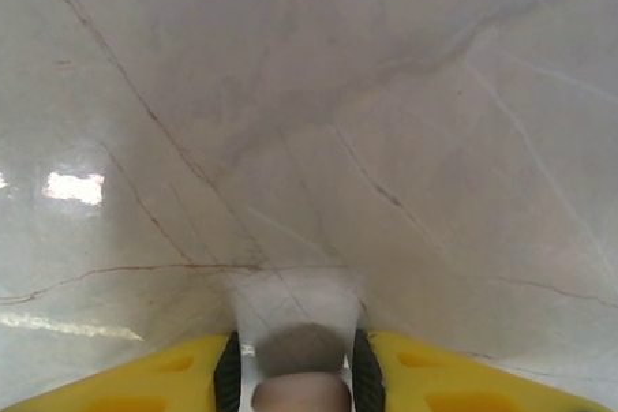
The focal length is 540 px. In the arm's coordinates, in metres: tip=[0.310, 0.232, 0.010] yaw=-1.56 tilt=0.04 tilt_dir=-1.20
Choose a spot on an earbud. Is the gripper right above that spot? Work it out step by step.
Earbud: at (302, 408)
Where the gripper would land: (294, 359)
Gap right in the image ≈ 0.001 m
Gap up in the image ≈ -0.002 m
Image right, in the arm's axes = (cos(yaw), sin(yaw)) = (cos(-1.56), sin(-1.56)) = (0.011, -1.000)
Image up, in the arm's axes = (-sin(yaw), cos(yaw)) = (1.000, 0.011)
Move = gap right × image right + gap up × image up = 0.001 × (0.011, -1.000) + (-0.002) × (1.000, 0.011) = (-0.002, -0.001) m
New position = tip + move = (0.310, 0.232) + (-0.002, -0.001) = (0.308, 0.231) m
Length of the move = √((-0.002)² + (-0.001)²) = 0.002 m
Lined up (within 0.02 m)? 0.002 < 0.02, so yes
